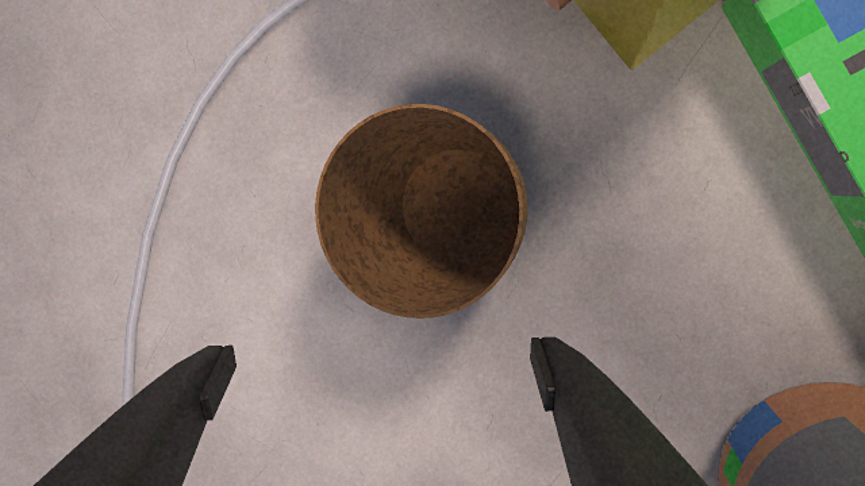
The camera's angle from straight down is 14 deg.
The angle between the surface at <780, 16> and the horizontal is 0 deg.
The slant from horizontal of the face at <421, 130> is 82 deg.
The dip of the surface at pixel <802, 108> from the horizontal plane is 90 deg.
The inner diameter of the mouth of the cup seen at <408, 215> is 6.0 centimeters.
